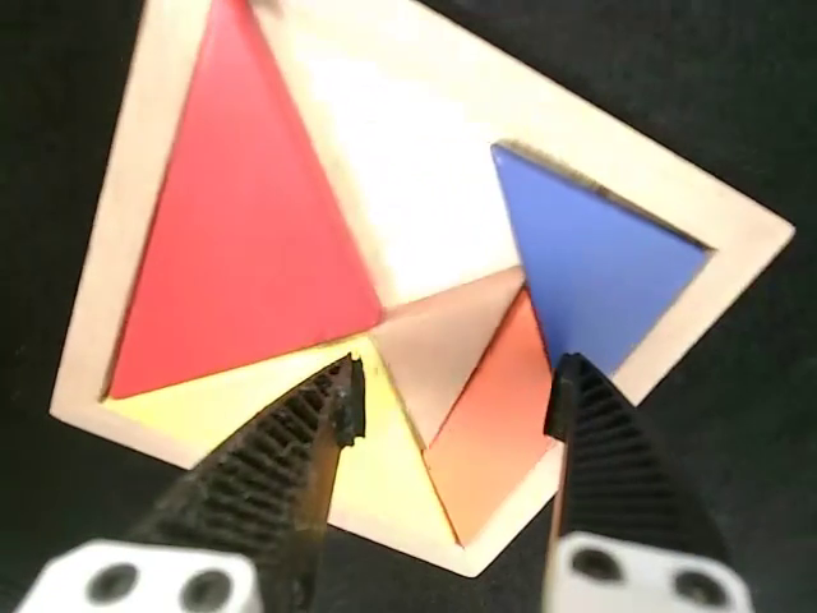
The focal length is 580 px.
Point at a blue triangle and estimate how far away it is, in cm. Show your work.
Location: (605, 268)
Opposite edges: (539, 320), (601, 197)
Apparent size = √((601 - 539)² + (320 - 197)²) = 138 px
Physical size ≈ 2.9 cm
Depth = focal length · physical size / apparent size = 580 · 2.9 / 138 = 12.2 cm
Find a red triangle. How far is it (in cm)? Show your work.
Location: (253, 275)
Opposite edges: (162, 193), (354, 245)
Apparent size = √((354 - 162)² + (245 - 193)²) = 199 px
Physical size ≈ 3.9 cm
Depth = focal length · physical size / apparent size = 580 · 3.9 / 199 = 11.4 cm
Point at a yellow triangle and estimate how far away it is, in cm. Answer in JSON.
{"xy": [384, 498], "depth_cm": 15.2}
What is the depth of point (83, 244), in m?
0.126
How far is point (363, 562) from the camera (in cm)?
17.1
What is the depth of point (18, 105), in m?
0.113
